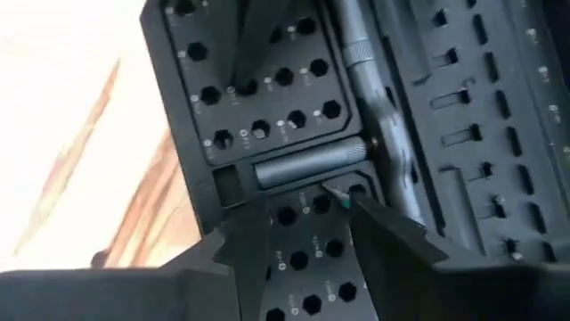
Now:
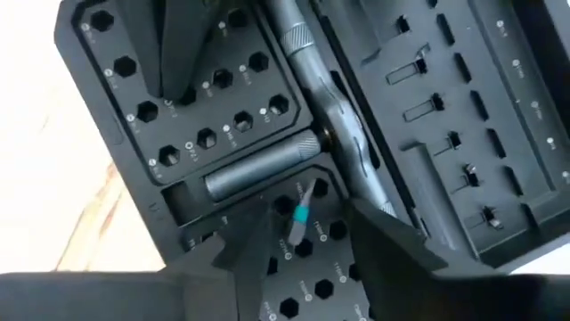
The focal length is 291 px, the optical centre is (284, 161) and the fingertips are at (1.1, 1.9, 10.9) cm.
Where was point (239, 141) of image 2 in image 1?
[290, 137]
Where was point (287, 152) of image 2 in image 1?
[335, 153]
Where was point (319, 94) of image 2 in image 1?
[372, 106]
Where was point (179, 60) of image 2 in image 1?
[251, 53]
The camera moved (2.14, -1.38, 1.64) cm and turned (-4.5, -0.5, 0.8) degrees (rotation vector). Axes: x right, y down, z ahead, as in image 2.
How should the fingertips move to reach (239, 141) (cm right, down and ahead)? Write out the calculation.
In image 1: (290, 137)
Lens distortion: small
With the camera's turn undone = (290, 137) rotated by (4.5, 0.5, -0.8) degrees = (292, 114)
Parallax in x = 292 - 239 = 53 px
Pixels from centre = 292 - 284 = 8 px
Depth = (focal length * move right - pixels from centre * move ahead) / parallax = (291 * 2.14 - 8 * 1.64) / 53 = (622.74 - 13.12) / 53 = 609.62 / 53 = 11.5 cm
Right of the camera = (x - centre x) * depth / focal length = (239 - 284) * 11.5 / 291 = -1.8 cm
Down from the camera = (y - centre y) * depth / focal length = (141 - 161) * 11.5 / 291 = -0.8 cm
From the fingertips = (right, down, depth) - fingertips = (-1.8, -0.8, 11.5) - (1.1, 1.9, 10.9) = (-2.9, -2.7, 0.6) cm
Between the fingers? no
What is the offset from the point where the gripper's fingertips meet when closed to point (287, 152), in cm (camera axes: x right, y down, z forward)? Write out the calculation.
In image 1: (335, 153)
Lens distortion: small
With the camera's turn undone = (335, 153) rotated by (4.5, 0.5, -0.8) degrees = (338, 129)
Parallax in x = 338 - 287 = 51 px
Pixels from centre = 338 - 284 = 54 px
Depth = (focal length * move right - pixels from centre * move ahead) / parallax = (291 * 2.14 - 54 * 1.64) / 51 = (622.74 - 88.56) / 51 = 534.18 / 51 = 10.5 cm
Right of the camera = (x - centre x) * depth / focal length = (287 - 284) * 10.5 / 291 = 0.1 cm
Down from the camera = (y - centre y) * depth / focal length = (152 - 161) * 10.5 / 291 = -0.3 cm
From the fingertips = (right, down, depth) - fingertips = (0.1, -0.3, 10.5) - (1.1, 1.9, 10.9) = (-1.0, -2.2, -0.4) cm
Between the fingers? no
